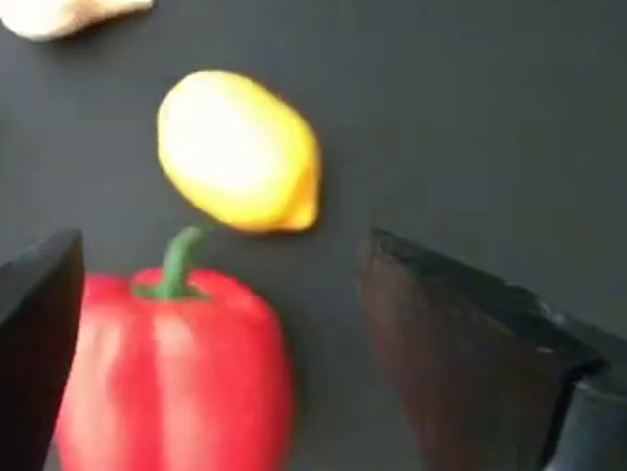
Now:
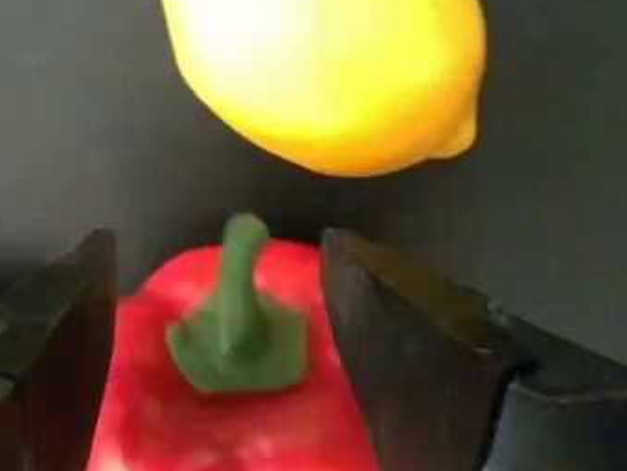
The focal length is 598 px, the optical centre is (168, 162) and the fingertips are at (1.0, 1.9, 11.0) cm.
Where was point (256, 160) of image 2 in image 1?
[193, 219]
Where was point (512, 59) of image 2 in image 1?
[346, 178]
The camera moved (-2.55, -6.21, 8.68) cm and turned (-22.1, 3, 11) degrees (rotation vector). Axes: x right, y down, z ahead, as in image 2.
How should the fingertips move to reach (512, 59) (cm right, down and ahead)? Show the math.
In image 1: (346, 178)
Lens distortion: small
Without the rotation = (346, 178) rotated by (22.1, -3, -11) degrees = (301, -94)
Parallax in x = 301 - 512 = -211 px
Pixels from centre = 301 - 168 = 133 px
Depth = (focal length · move right - pixels from centre · move ahead) / parallax = (598 · (-2.55) - 133 · 8.68) / (-211) = (-1524.9 - 1154.44) / (-211) = -2679.34 / (-211) = 12.7 cm
Right of the camera = (x - centre x) · depth / focal length = (512 - 168) · 12.7 / 598 = 7.3 cm
Down from the camera = (y - centre y) · depth / focal length = (59 - 162) · 12.7 / 598 = -2.2 cm
Offset = (right, down, depth) - fingertips = (7.3, -2.2, 12.7) - (1.0, 1.9, 11.0) = (6.3, -4.1, 1.7) cm
Between the fingers? no
